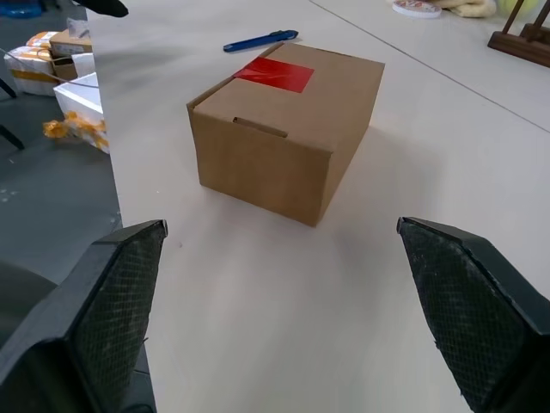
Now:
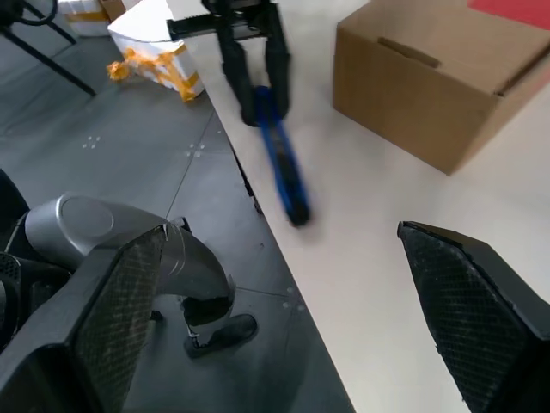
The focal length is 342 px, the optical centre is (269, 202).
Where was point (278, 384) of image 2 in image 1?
out of view
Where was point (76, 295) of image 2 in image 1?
on the gripper
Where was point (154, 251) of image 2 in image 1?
on the gripper
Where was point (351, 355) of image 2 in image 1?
out of view
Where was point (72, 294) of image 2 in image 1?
on the gripper
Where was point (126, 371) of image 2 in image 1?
on the gripper
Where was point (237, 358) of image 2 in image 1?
out of view
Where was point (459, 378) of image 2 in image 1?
on the gripper
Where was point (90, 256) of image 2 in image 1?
on the gripper
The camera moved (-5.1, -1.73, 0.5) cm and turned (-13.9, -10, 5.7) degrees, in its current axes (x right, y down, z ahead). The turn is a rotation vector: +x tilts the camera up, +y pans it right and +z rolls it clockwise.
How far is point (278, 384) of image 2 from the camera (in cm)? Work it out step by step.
Match in image 1: out of view, so can't triangulate
Depth ≈ 88.4 cm
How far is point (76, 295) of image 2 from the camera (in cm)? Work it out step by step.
Match in image 1: it moves with the camera, so can't triangulate
Depth ≈ 6.2 cm
